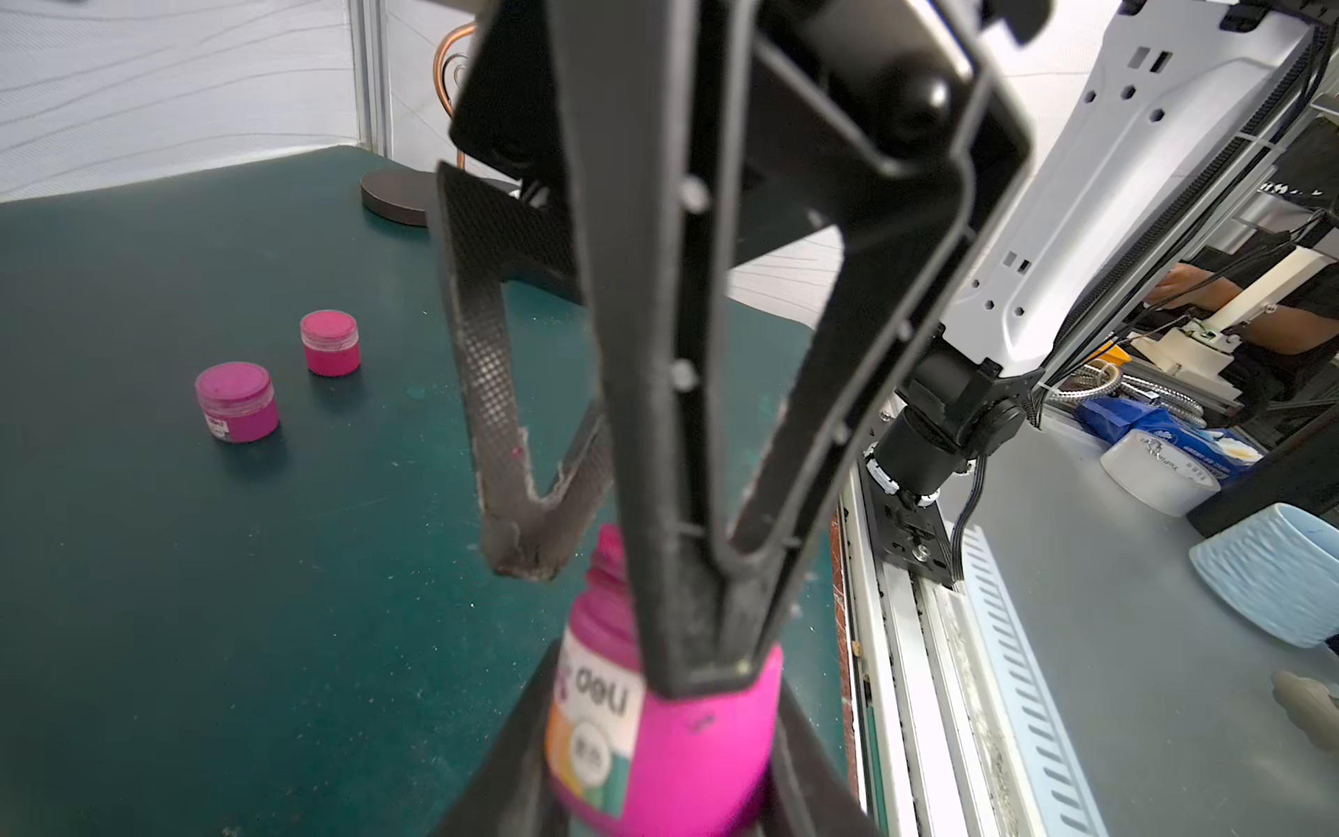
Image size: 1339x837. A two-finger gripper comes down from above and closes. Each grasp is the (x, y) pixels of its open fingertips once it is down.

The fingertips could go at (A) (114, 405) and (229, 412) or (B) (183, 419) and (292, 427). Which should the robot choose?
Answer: B

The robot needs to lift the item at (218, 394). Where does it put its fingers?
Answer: [[182, 430], [299, 405]]

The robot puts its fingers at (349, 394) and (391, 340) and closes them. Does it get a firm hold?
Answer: No

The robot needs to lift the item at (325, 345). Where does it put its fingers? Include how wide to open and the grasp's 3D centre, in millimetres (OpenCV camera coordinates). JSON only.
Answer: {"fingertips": [[287, 359], [376, 353]], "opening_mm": 54, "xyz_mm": [-240, -33, 343]}

